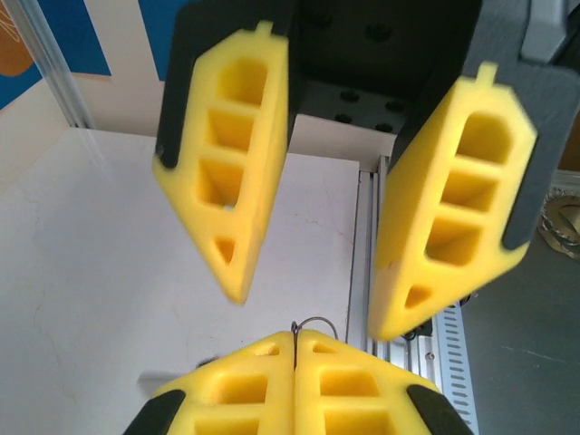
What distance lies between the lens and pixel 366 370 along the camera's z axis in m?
0.071

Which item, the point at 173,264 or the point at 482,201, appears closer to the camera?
the point at 482,201

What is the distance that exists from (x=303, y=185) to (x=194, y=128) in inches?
25.94

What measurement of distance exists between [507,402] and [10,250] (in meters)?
0.816

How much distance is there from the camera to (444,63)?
89 mm

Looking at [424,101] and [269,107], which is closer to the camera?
[269,107]

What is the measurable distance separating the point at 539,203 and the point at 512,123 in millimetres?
18

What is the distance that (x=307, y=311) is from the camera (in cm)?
55.2

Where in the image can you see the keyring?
(315, 323)

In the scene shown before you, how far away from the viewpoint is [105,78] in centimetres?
78.4

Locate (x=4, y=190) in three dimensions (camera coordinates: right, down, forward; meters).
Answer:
(-0.576, -0.053, 0.709)

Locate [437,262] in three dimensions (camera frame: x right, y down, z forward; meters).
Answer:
(0.034, 0.011, 0.082)

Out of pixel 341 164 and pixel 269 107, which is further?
pixel 341 164

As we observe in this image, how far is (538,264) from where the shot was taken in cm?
61.4

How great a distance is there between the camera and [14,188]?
719 mm

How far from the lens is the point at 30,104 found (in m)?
0.745

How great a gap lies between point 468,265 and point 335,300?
0.502 meters

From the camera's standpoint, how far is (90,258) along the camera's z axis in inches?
24.01
